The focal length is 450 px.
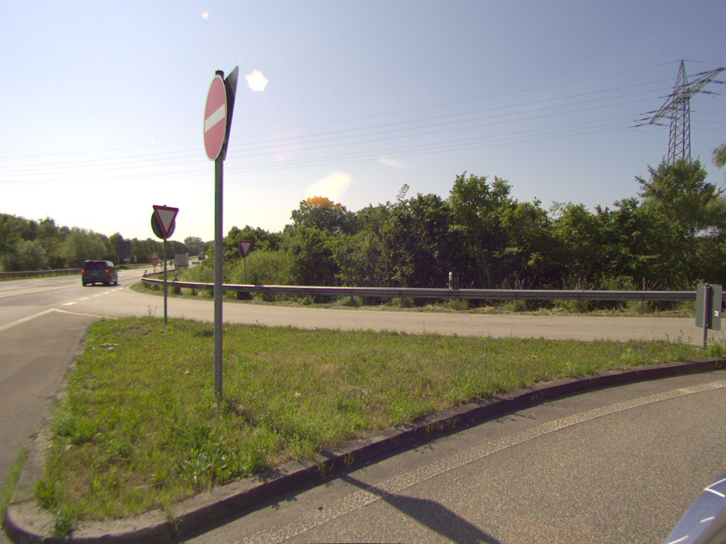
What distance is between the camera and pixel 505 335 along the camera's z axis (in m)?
10.2

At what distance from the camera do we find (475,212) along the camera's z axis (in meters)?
24.4

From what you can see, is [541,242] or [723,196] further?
[723,196]

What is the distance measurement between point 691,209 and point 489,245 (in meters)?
13.1

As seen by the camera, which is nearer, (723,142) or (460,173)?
(460,173)

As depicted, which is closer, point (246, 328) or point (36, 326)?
point (246, 328)

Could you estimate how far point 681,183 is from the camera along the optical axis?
2585 cm

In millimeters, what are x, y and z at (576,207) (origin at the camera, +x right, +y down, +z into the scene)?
(10144, -2954, 21515)

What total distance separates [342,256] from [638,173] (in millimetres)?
18524

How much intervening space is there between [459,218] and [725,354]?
15926mm

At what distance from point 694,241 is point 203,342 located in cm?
2786

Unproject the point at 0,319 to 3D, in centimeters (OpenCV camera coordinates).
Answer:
(-993, 126, 1223)

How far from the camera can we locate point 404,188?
873 inches

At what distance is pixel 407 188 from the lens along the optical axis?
22093 mm

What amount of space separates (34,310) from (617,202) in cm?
2703

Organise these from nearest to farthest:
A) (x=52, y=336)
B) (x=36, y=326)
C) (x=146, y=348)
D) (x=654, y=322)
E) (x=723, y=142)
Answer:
(x=146, y=348)
(x=52, y=336)
(x=36, y=326)
(x=654, y=322)
(x=723, y=142)

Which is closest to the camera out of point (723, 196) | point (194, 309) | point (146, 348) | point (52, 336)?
point (146, 348)

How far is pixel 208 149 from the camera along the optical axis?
4342 millimetres

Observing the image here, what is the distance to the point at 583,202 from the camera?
2153cm

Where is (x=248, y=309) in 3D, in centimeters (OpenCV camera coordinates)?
(-407, 128, 1600)

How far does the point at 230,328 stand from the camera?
33.1 ft

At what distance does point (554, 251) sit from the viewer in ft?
69.9

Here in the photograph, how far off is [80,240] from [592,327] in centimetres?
8024
